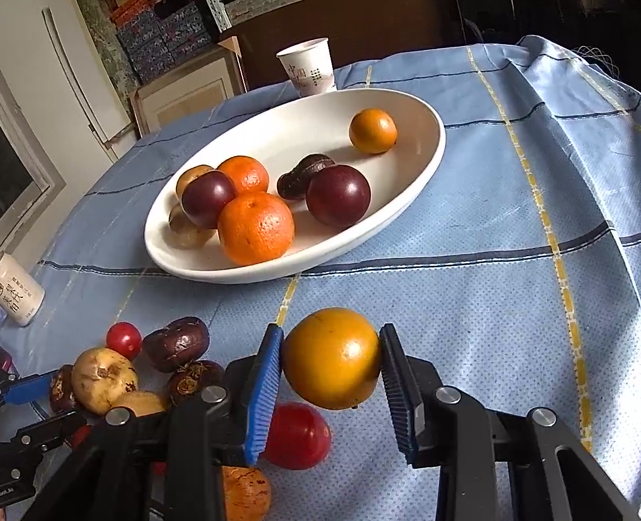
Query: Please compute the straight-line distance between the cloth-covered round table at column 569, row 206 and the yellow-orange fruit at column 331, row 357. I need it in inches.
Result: 6.9
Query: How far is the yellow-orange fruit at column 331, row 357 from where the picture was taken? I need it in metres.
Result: 0.104
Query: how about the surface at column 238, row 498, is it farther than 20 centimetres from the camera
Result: No
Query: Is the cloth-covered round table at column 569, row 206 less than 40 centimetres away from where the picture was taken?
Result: Yes
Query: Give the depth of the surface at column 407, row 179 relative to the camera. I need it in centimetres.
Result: 21.5
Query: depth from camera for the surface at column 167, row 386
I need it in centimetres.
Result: 15.3
